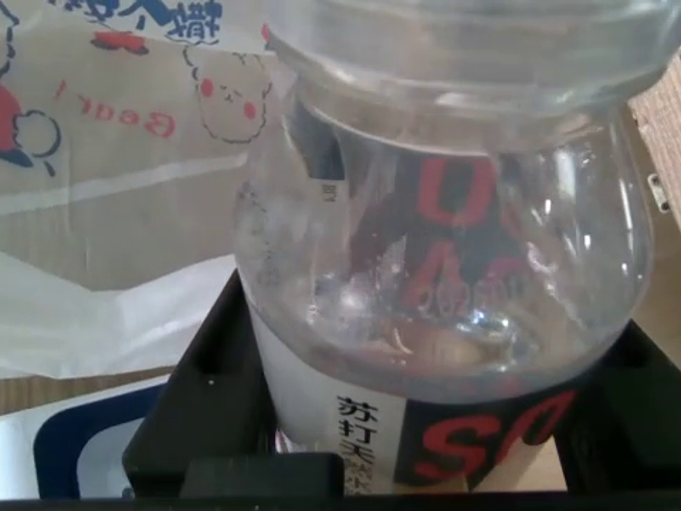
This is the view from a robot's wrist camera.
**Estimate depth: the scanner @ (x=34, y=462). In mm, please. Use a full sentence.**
The distance from the camera to the scanner @ (x=34, y=462) comes out to 158 mm.

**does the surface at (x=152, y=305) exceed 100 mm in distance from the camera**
Yes.

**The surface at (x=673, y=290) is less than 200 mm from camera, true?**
No.

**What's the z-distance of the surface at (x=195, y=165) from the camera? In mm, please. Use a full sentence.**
The depth of the surface at (x=195, y=165) is 297 mm.

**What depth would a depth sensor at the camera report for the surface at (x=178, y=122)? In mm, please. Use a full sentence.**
The surface at (x=178, y=122) sits 297 mm from the camera.

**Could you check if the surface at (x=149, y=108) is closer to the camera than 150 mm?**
No.

